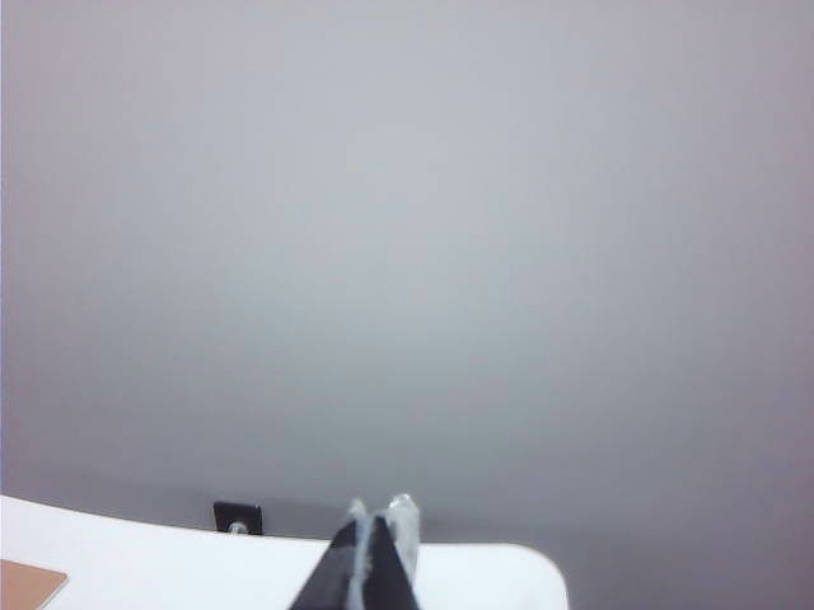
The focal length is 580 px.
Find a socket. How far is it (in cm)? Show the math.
Position in the image: (238, 516)
Endpoints: (214, 515), (262, 520)
Span in the image = √((262 − 214)² + (520 − 515)²) = 48 px
Actual span ≈ 9.2 cm
Distance from the camera = focal length × actual span / span in the image = 580 × 9.2 / 48 = 111.2 cm
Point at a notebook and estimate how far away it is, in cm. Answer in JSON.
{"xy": [28, 583], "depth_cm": 52.4}
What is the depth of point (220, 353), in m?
0.941
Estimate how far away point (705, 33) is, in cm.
68.6
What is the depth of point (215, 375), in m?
0.957
